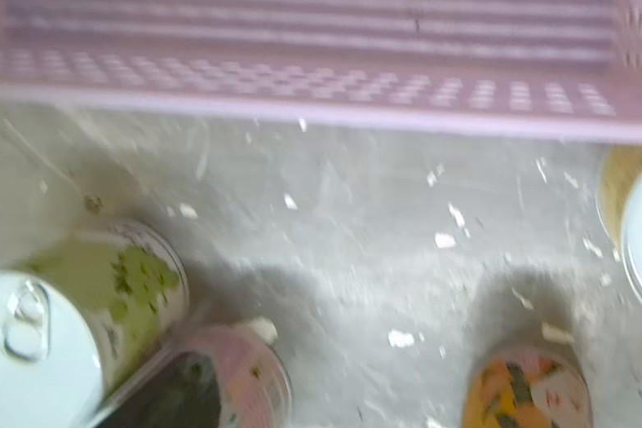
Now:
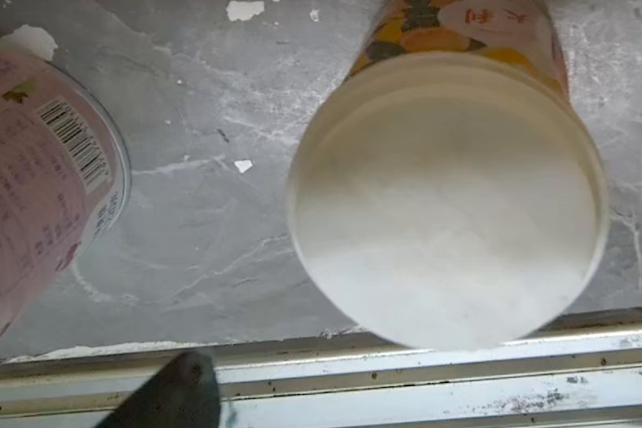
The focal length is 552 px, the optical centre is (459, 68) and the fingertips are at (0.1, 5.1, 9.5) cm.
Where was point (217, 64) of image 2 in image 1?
[373, 368]
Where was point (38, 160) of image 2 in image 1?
[263, 423]
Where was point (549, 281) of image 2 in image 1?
out of view
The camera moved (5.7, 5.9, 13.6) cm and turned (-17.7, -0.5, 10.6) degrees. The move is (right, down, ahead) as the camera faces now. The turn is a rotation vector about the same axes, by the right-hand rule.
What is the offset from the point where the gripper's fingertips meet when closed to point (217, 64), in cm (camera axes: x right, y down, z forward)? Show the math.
Match in image 1: (373, 368)
Lens distortion: small
Corrected for the turn = (373, 368) rotated by (17.7, 0.5, -10.6) degrees = (423, 183)
Shift in x = 423 - 217 = 206 px
Pixels from centre = 423 - 459 = -36 px
Depth = (focal length · move right - pixels from centre · move ahead) / shift = (552 · 5.7 - (-36) · 13.6) / 206 = (3146.4 - (-489.6)) / 206 = 3636 / 206 = 17.7 cm
Right of the camera = (x - centre x) · depth / focal length = (217 - 459) · 17.7 / 552 = -7.8 cm
Down from the camera = (y - centre y) · depth / focal length = (64 - 68) · 17.7 / 552 = -0.1 cm
From the fingertips = (right, down, depth) - fingertips = (-7.8, -0.1, 17.7) - (0.1, 5.1, 9.5) = (-7.9, -5.2, 8.2) cm
If I closed now, would that point be between the fingertips? no
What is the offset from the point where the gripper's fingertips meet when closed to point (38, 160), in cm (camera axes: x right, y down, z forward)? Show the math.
Match in image 1: (263, 423)
Lens distortion: small
Corrected for the turn = (263, 423) rotated by (17.7, 0.5, -10.6) degrees = (339, 241)
Shift in x = 339 - 38 = 301 px
Pixels from centre = 339 - 459 = -120 px
Depth = (focal length · move right - pixels from centre · move ahead) / shift = (552 · 5.7 - (-120) · 13.6) / 301 = (3146.4 - (-1632)) / 301 = 4778.4 / 301 = 15.9 cm
Right of the camera ≈ -12.2 cm
Down from the camera ≈ 2.5 cm
From the fingertips = (right, down, depth) - fingertips = (-12.2, 2.5, 15.9) - (0.1, 5.1, 9.5) = (-12.3, -2.6, 6.4) cm
If I closed now, would that point be between the fingertips? no
